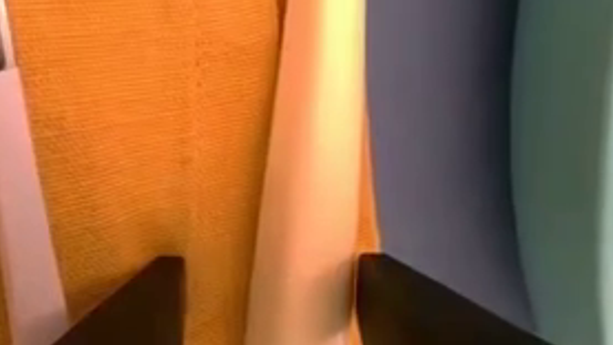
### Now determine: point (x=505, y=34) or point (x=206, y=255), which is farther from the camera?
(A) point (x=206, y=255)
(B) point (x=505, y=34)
(B) point (x=505, y=34)

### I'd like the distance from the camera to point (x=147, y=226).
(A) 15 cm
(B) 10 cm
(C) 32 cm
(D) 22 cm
(B) 10 cm

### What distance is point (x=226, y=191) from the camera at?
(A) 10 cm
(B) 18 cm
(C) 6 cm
(A) 10 cm

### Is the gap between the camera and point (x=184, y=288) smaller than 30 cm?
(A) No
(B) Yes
(B) Yes

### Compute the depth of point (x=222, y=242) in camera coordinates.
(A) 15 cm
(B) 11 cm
(B) 11 cm

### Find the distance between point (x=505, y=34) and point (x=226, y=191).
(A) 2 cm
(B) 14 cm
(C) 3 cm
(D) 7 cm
(D) 7 cm

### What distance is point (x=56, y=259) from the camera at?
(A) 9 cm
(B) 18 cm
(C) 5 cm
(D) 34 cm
(A) 9 cm

